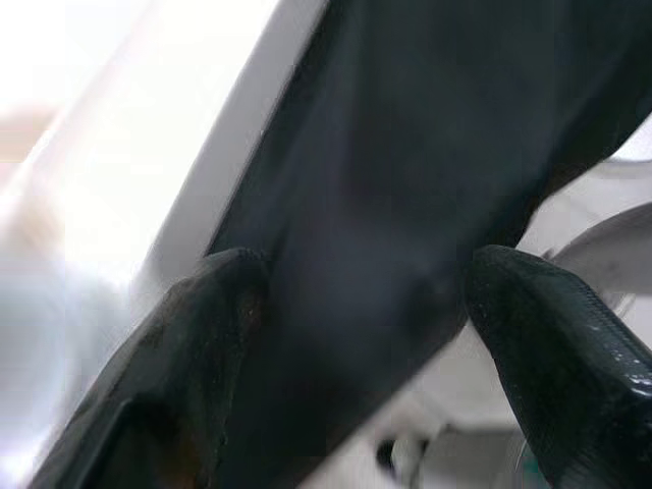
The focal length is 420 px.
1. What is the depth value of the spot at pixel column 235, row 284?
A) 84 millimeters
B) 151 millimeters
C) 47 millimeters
A
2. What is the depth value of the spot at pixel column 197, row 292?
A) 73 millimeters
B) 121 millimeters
A
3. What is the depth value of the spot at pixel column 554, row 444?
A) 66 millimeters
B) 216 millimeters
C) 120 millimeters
A
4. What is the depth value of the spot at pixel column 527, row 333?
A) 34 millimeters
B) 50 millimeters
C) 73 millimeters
C
